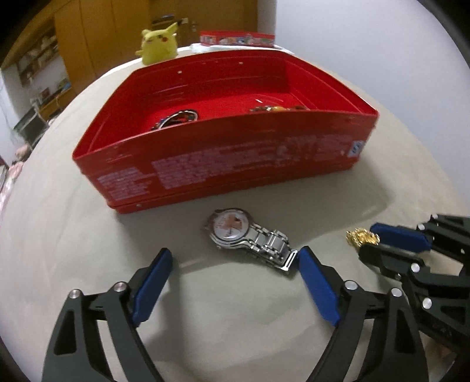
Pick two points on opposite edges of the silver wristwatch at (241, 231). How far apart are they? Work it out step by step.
Real size ≈ 6.5 cm
Edges: (207, 219), (297, 253)
Apparent size = √((297 − 207)² + (253 − 219)²) = 96 px
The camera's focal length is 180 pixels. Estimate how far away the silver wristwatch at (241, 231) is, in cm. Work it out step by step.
Distance from the camera = focal length × real size / apparent size = 180 × 6.5 / 96 = 12.2 cm
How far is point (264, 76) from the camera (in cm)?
25.6
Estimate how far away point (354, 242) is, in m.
0.114
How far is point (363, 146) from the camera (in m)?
0.134
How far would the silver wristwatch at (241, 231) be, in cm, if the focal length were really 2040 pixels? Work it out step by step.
Distance from the camera = focal length × real size / apparent size = 2040 × 6.5 / 96 = 138.1 cm
